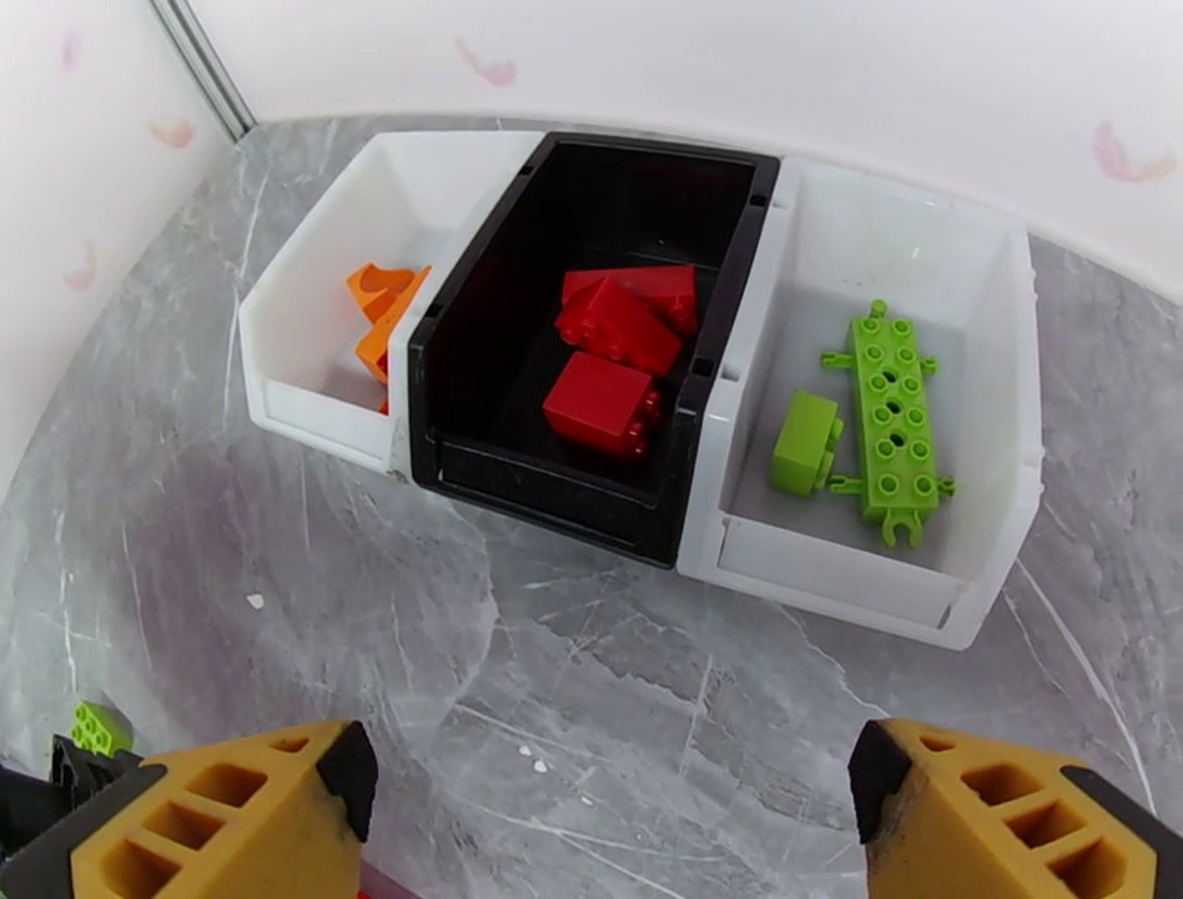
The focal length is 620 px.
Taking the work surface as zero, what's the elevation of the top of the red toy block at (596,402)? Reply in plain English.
It reaches 3.6 centimeters.
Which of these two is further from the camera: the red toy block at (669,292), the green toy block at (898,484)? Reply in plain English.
The red toy block is further.
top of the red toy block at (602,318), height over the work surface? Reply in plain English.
Its top is 5.8 centimeters up.
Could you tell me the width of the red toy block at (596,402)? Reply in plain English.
Just about 4.6 centimeters.
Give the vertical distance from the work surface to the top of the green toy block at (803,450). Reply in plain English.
Its top is 3.6 centimeters up.
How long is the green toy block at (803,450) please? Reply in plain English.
It's 4.1 centimeters long.
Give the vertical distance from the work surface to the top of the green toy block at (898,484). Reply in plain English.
Its top is 2.6 centimeters up.
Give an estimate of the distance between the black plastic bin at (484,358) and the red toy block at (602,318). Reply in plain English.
approx 5.9 centimeters
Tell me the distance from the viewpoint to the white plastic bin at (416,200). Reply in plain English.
I'd estimate 35.9 centimeters.
